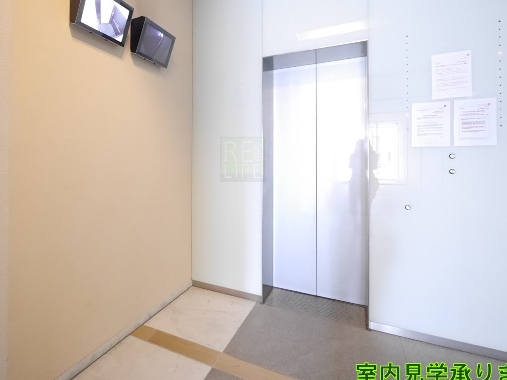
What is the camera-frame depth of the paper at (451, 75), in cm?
160.4
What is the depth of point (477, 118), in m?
1.549
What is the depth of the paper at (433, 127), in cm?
164.4
